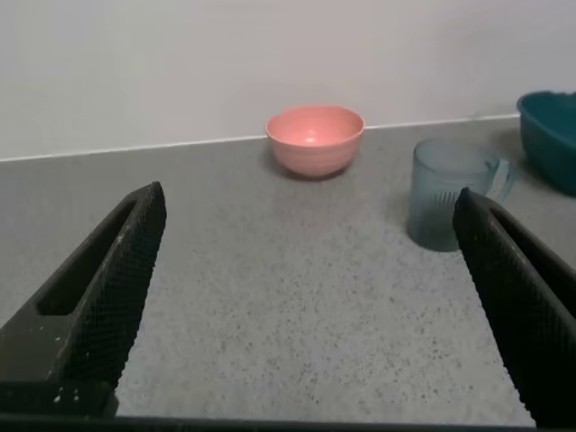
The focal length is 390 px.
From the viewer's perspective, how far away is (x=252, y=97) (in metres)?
0.672

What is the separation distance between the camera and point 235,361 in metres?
0.349

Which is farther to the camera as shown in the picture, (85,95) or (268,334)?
(85,95)

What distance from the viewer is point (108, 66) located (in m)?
0.625

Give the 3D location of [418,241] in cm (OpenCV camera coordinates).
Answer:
(15.2, 3.0, 46.0)

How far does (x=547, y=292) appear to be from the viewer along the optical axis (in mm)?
84

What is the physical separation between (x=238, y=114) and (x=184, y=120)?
0.319 ft

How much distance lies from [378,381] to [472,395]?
0.242 feet

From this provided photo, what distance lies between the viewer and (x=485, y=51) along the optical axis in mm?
658

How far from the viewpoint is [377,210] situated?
1.697 feet

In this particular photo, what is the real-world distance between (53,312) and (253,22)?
624mm

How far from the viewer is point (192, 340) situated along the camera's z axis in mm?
369

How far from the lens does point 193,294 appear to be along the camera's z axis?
41.6cm

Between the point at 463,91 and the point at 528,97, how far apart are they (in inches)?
5.10

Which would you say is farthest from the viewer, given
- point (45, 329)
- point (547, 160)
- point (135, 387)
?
point (547, 160)

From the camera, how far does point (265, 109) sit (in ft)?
2.246

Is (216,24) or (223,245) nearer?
(223,245)

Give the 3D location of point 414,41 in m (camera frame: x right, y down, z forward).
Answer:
(0.208, -0.288, 0.642)

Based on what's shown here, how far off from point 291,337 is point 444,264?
193 millimetres

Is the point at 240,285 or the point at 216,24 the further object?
the point at 216,24

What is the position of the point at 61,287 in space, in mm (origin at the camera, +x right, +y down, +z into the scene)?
(-48, 15, 81)

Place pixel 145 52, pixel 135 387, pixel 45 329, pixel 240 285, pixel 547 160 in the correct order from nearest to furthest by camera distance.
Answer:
1. pixel 45 329
2. pixel 135 387
3. pixel 240 285
4. pixel 547 160
5. pixel 145 52

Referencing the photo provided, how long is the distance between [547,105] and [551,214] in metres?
0.210
